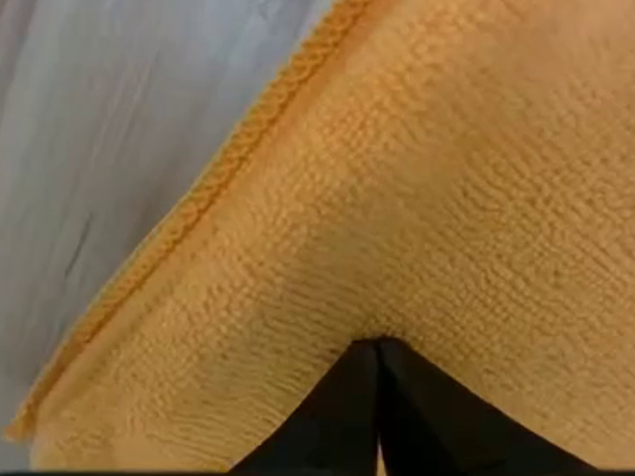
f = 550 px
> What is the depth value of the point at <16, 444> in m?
Relative to the camera, the point at <16, 444> sits at a depth of 0.113 meters.
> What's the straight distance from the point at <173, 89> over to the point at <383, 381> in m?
Measured point to point, the point at <173, 89> and the point at <383, 381> are 0.060 meters apart.
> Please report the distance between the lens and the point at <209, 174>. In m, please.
The point at <209, 174> lies at roughly 0.098 meters from the camera.
